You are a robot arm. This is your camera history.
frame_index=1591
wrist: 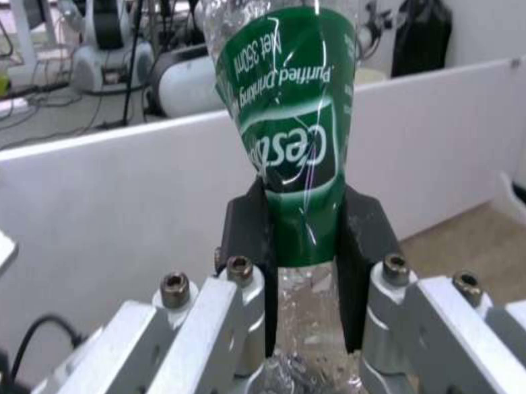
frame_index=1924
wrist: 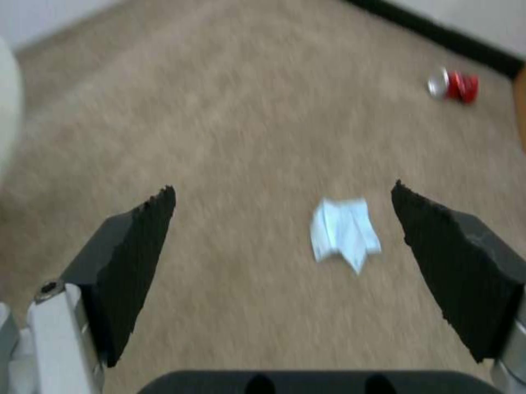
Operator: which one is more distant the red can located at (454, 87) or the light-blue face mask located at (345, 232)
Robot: the red can
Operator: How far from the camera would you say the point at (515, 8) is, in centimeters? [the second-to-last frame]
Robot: approx. 118.1 centimetres
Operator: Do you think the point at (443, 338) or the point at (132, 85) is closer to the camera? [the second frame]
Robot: the point at (443, 338)
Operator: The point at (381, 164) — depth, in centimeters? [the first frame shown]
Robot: approx. 90.3 centimetres
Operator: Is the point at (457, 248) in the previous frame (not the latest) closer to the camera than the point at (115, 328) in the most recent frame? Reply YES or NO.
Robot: NO
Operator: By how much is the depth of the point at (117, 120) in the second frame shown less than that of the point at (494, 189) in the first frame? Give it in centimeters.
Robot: 67.0 centimetres
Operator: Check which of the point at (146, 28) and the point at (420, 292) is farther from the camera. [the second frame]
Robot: the point at (146, 28)
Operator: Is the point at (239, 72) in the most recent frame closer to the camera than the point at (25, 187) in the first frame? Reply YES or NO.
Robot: NO
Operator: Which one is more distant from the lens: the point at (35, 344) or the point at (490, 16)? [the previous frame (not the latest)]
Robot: the point at (490, 16)
